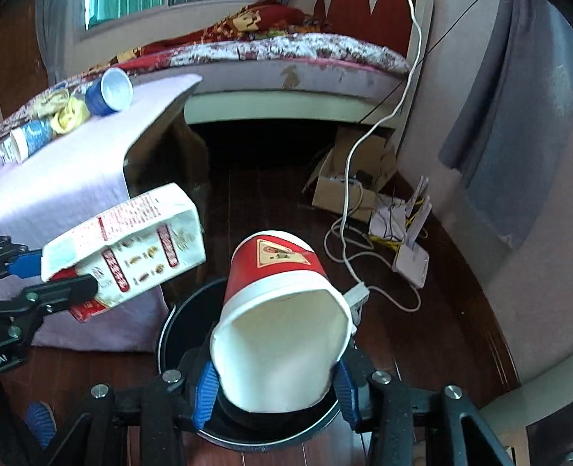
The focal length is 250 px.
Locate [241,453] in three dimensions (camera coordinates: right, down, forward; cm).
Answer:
(-8.2, 41.5, 33.8)

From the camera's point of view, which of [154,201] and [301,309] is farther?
[154,201]

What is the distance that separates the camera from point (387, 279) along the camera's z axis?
0.666 m

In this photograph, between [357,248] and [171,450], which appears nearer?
[171,450]

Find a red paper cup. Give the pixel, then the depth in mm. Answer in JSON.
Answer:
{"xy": [280, 308], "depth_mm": 87}

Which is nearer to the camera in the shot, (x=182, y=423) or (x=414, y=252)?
(x=182, y=423)

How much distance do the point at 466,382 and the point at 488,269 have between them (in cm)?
32.0

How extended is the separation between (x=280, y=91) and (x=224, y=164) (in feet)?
1.417

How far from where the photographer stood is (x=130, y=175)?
201 mm

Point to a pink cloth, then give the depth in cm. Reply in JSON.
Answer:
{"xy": [67, 177], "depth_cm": 17.7}

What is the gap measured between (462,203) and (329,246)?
0.457m

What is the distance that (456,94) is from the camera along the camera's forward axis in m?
0.579

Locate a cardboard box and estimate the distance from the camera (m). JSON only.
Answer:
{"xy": [354, 194], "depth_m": 0.783}

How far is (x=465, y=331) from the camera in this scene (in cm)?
55.2

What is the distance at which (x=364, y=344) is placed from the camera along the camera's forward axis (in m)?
0.531

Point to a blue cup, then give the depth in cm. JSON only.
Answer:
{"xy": [110, 92], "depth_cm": 29.4}

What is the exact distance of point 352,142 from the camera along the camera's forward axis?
926 mm

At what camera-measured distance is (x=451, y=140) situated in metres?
0.478

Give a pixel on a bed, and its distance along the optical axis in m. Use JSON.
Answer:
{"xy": [293, 57], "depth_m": 0.643}

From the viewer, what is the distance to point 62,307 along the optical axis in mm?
96

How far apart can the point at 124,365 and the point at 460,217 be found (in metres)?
1.016

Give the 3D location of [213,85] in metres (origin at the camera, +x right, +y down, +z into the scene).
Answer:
(-0.211, -0.454, 0.650)

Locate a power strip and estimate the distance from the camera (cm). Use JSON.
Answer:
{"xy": [357, 297], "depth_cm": 53.5}
